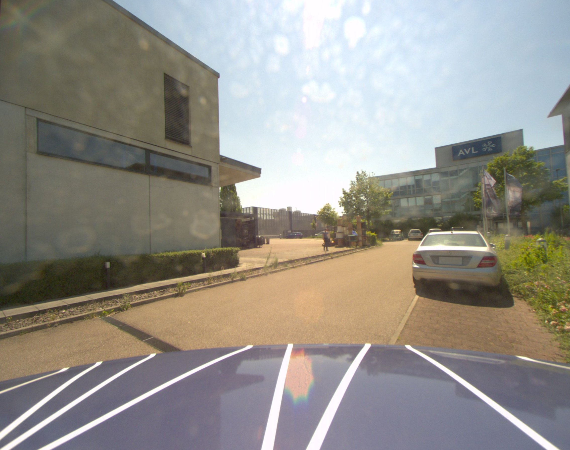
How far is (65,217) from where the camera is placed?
6588 mm

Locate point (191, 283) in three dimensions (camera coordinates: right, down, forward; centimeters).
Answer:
(-293, 187, 730)

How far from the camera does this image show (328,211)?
1743 inches

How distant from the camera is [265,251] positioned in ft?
66.8

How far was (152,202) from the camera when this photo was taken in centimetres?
853

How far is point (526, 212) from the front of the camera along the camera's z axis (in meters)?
30.4

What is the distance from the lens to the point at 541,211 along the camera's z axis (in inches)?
1164

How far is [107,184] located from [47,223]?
1.81 metres

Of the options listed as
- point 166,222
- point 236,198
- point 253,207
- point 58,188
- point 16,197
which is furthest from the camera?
point 253,207

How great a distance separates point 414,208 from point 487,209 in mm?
21364

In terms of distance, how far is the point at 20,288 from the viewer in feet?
16.5

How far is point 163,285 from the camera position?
7189 mm

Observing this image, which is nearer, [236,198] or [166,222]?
[166,222]

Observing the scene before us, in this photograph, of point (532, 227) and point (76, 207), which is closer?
point (76, 207)

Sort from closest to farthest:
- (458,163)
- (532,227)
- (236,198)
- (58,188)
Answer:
(58,188) → (236,198) → (532,227) → (458,163)

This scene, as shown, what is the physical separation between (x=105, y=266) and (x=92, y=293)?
754mm

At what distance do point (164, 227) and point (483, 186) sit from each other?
78.9 ft

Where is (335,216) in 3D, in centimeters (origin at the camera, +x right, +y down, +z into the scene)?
(1006, -167, 4506)

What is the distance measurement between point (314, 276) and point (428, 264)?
436 centimetres

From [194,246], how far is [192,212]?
4.60 feet

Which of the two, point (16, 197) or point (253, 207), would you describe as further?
point (253, 207)

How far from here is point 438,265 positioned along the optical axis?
504 centimetres

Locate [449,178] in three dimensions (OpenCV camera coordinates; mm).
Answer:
(26721, -7439, 36418)
